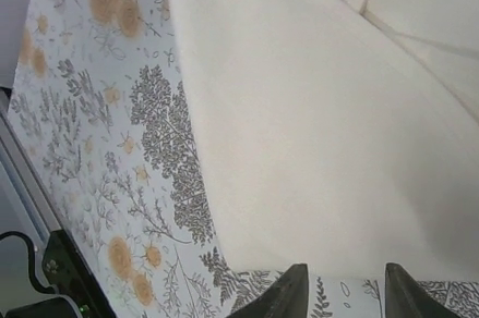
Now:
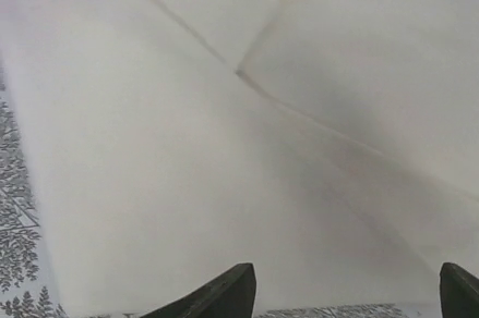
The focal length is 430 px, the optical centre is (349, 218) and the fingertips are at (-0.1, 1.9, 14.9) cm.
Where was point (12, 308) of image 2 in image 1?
[207, 261]
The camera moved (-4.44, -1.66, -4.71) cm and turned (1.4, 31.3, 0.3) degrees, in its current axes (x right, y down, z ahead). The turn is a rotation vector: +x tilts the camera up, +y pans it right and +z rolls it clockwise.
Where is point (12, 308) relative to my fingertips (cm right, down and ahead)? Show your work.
Same point in image 1: (207, 261)
Lens distortion: small
With the camera's turn undone = (207, 261) rotated by (-1.4, -31.3, -0.3) degrees = (-157, 296)
Shift in x = -157 − 12 = -169 px
Pixels from centre = -157 − 349 = -506 px
Depth = (focal length × move right − pixels from centre × move ahead) ÷ shift = (430 × (-4.44) − (-506) × (-4.71)) ÷ (-169) = (-1909.2 − 2383.26) ÷ (-169) = -4292.46 ÷ (-169) = 25.4 cm
Right of the camera ≈ -20.2 cm
Down from the camera ≈ 5.4 cm
Offset = (right, down, depth) − fingertips = (-20.2, 5.4, 25.4) − (-0.1, 1.9, 14.9) = (-20.1, 3.5, 10.5) cm
Between the fingers? no
